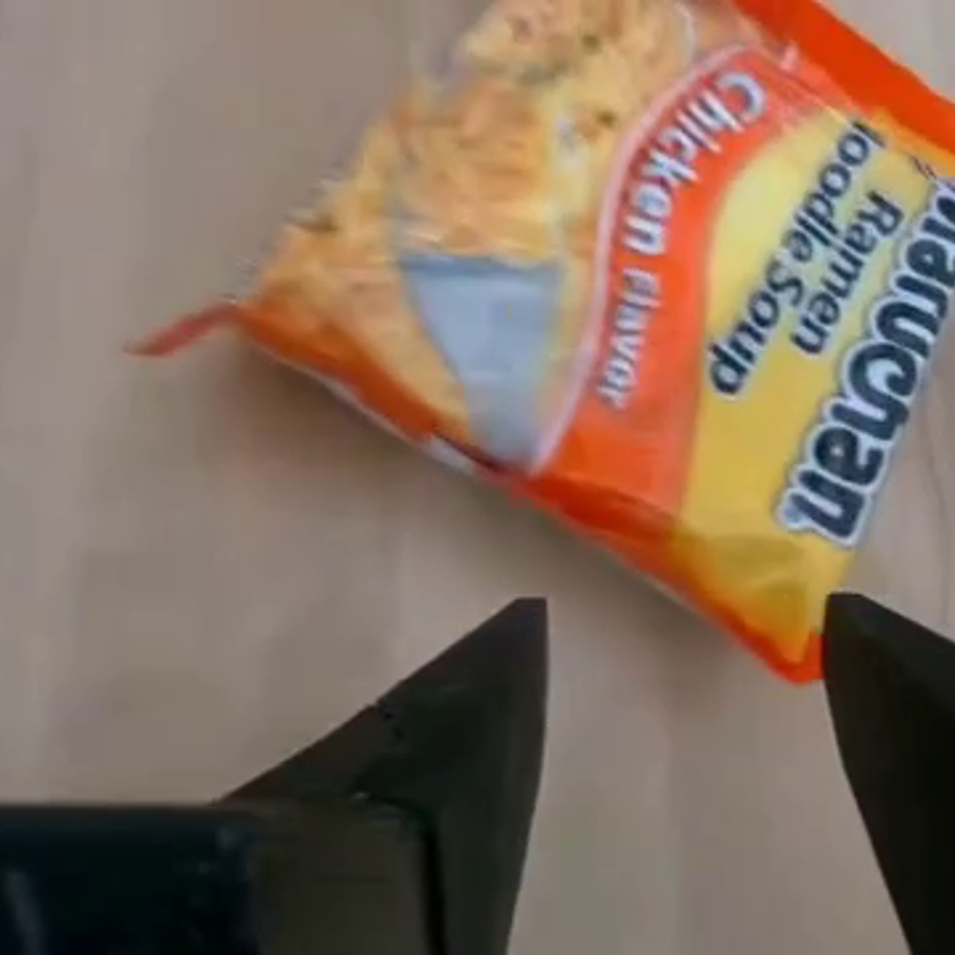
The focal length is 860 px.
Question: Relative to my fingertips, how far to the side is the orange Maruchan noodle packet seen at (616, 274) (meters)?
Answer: Left by 0.008 meters.

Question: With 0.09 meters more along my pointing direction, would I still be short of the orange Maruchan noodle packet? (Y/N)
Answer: N.

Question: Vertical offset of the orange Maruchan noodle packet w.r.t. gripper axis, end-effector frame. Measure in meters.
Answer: Up by 0.038 meters.

